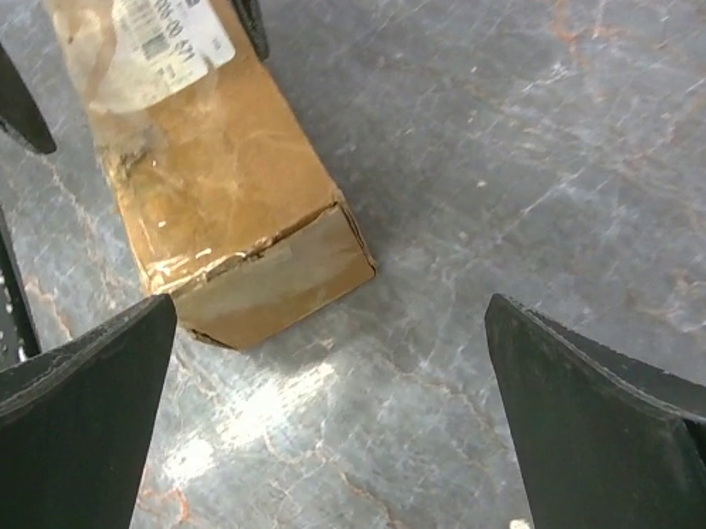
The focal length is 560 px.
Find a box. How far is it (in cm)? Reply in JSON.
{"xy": [241, 227], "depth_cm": 18.3}
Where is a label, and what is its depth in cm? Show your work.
Position in the image: (172, 36)
Edge pixels: (116, 54), (209, 4)
Span in pixels = sqrt((209 - 116)^2 + (54 - 4)^2) = 106 px
Physical span ≈ 4.4 cm
Depth = focal length * physical span / span in pixels = 560 * 4.4 / 106 = 23.2 cm
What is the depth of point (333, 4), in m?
0.310
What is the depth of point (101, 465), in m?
0.104
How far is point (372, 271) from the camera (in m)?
0.231
